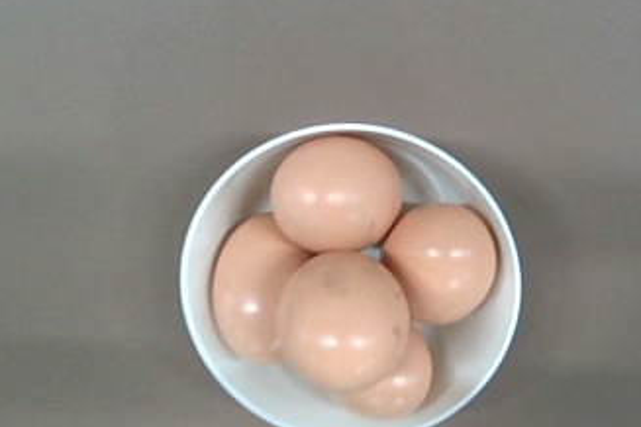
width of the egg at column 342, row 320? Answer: About 4.4cm across.
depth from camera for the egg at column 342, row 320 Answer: The depth is 23.0cm.
